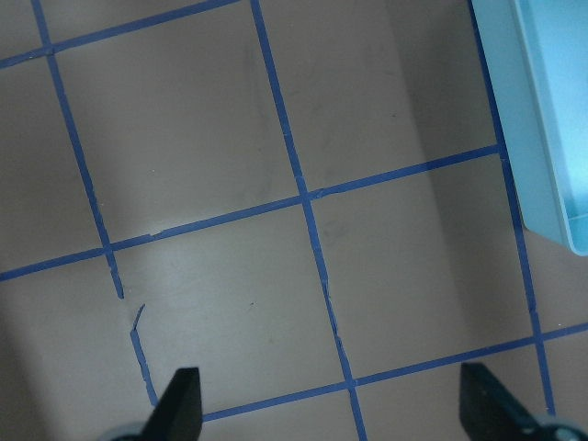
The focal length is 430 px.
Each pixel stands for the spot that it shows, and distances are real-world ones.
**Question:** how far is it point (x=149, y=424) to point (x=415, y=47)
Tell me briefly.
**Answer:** ~48.8 cm

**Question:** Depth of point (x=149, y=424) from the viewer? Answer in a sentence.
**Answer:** Point (x=149, y=424) sits about 11.2 cm away.

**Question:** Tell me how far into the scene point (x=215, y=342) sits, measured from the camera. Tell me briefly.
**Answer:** Looks like 53.4 cm.

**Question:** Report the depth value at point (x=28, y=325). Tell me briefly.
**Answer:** 53.4 cm or so.

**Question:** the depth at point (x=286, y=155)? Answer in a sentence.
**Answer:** Point (x=286, y=155) sits about 50.6 cm away.

